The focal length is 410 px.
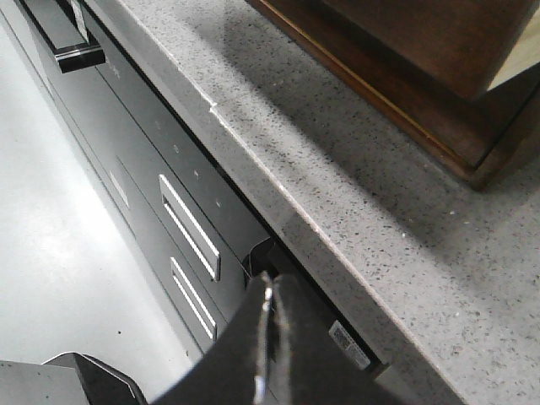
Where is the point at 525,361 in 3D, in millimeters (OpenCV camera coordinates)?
(136, 91, 225)

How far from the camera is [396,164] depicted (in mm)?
310

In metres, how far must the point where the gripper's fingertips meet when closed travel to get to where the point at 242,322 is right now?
0.032

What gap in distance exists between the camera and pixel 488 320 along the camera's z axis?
0.781 feet

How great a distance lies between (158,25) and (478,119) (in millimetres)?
292

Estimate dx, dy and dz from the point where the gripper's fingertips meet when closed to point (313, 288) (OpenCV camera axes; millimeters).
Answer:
(31, 42, 204)

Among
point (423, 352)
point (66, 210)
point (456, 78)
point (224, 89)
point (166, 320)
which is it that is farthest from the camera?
point (66, 210)

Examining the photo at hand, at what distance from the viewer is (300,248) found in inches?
11.53

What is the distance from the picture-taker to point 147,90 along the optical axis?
0.498 metres

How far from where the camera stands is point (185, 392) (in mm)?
64

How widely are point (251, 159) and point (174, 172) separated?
0.901 feet

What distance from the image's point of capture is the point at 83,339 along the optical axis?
1.063m

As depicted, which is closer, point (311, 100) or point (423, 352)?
point (423, 352)

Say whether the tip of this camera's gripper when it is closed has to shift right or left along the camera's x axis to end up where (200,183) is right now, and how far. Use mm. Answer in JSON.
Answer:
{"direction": "left", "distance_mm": 85}

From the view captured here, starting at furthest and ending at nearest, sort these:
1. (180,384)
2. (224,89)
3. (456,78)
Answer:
(224,89), (456,78), (180,384)

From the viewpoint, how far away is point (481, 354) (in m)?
0.224

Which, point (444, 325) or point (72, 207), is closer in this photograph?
point (444, 325)

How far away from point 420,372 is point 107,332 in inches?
40.47

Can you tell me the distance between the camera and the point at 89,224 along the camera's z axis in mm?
1274

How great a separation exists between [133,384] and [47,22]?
804 millimetres

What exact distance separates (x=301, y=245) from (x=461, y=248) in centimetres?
10.4

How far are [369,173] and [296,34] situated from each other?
0.164m

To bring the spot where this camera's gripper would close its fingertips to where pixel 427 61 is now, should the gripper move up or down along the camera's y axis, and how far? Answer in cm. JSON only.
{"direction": "up", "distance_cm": 9.0}

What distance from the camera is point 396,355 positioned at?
0.243 m

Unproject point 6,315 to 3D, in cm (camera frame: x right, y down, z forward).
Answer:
(-69.0, 31.6, 107.6)

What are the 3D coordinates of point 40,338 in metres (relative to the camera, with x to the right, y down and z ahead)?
(-0.588, 0.366, 1.051)

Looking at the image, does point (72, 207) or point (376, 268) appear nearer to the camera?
point (376, 268)
